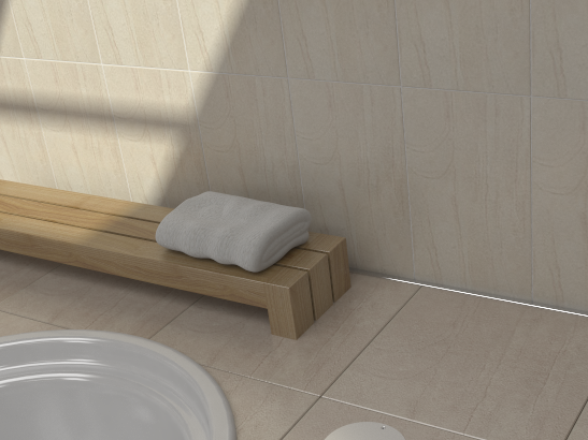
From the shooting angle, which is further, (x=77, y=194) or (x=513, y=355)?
(x=77, y=194)

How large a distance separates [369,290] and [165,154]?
0.71 metres

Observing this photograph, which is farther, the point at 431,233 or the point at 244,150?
the point at 244,150

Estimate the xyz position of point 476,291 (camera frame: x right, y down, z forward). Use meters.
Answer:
(0.44, 0.17, 2.27)

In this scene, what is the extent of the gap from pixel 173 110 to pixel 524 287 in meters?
1.03

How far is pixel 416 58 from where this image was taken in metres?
2.10

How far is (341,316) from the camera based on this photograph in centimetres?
225

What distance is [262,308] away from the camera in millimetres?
2327

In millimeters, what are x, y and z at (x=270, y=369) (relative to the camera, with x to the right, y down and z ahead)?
(-52, 329, 2083)

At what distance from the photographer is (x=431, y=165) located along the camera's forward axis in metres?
2.19

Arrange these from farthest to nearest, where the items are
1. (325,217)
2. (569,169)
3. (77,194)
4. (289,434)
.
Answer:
(77,194) > (325,217) > (569,169) > (289,434)

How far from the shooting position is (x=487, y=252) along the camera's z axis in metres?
2.21

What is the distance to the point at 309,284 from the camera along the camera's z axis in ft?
7.19

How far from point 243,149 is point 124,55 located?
0.42 metres

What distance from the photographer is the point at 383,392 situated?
196 cm

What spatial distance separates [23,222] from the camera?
8.62 feet

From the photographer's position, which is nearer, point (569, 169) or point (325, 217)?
point (569, 169)

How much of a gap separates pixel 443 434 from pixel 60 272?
50.1 inches

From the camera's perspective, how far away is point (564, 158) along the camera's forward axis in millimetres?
2008

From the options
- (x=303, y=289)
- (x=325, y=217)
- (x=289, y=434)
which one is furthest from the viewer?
(x=325, y=217)

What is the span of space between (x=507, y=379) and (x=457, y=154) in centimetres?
52

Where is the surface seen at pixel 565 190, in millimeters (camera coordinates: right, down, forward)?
(584, -63, 2036)

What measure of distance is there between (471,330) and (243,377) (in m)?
0.52
